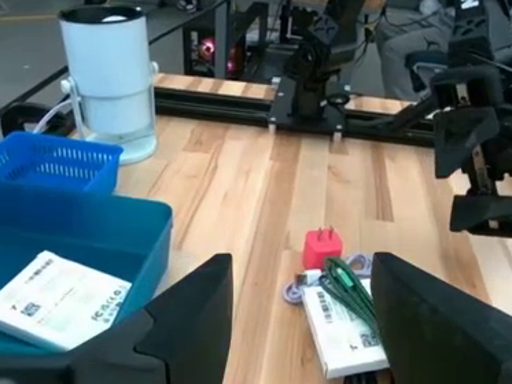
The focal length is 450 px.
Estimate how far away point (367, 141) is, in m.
0.73
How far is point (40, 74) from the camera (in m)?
2.98
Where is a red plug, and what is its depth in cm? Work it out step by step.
Pixel: (323, 244)
Opposite edges: (304, 250), (342, 246)
Apparent span = sqrt((342 - 304)^2 + (250 - 246)^2) = 38 px
True span ≈ 3.9 cm
Depth = focal length * true span / apparent span = 450 * 3.9 / 38 = 46.2 cm
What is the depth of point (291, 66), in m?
0.71
